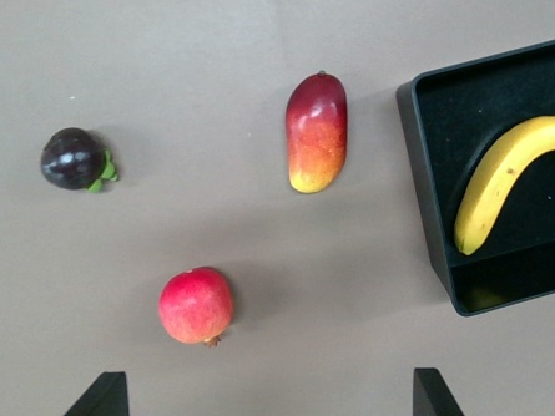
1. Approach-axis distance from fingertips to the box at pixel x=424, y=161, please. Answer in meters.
0.303m more.
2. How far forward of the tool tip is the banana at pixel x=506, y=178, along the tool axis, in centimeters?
The banana at pixel x=506, y=178 is 34.5cm ahead.
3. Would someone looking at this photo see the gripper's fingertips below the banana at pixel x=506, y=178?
Yes.
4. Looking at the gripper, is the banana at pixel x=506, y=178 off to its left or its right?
Right, no doubt.
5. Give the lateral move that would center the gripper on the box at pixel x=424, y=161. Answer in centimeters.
About 12.4cm right, I think.
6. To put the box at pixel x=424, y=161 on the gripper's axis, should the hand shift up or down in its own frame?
The gripper should go up.
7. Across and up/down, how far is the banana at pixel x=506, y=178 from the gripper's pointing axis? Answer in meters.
Go 0.221m right and 0.053m up.
